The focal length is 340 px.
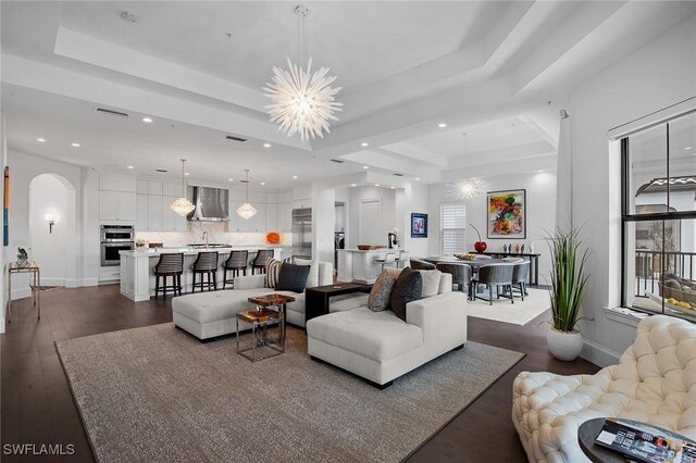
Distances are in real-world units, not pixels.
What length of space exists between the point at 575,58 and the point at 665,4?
28.9 inches

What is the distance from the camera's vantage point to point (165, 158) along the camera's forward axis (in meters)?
7.11

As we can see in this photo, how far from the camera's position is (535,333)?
459cm

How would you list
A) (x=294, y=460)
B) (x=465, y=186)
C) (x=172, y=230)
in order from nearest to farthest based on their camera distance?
(x=294, y=460)
(x=465, y=186)
(x=172, y=230)

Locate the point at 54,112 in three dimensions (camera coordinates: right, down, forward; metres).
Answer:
(-3.74, -1.52, 4.39)

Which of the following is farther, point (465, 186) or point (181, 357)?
point (465, 186)

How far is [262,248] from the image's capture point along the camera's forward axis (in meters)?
9.22

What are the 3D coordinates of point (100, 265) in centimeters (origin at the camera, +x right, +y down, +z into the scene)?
(-624, 86, 867)

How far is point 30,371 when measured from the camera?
327 centimetres

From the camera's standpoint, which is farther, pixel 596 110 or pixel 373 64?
pixel 373 64

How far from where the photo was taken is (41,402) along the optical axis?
2.68 m

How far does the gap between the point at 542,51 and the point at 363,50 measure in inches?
71.6

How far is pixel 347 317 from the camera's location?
3488 millimetres

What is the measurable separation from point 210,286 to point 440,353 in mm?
5807

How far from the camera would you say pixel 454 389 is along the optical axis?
2.95 metres

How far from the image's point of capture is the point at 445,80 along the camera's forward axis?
4.12m

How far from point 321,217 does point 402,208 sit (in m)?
2.44

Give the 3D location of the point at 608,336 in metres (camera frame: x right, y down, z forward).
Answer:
(2.57, 1.04, 3.40)

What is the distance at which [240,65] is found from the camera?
4.20m

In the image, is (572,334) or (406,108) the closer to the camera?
(572,334)

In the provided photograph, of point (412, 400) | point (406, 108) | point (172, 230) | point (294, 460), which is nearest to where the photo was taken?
point (294, 460)

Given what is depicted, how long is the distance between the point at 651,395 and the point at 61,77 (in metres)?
5.86

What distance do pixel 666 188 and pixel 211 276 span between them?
26.4 ft
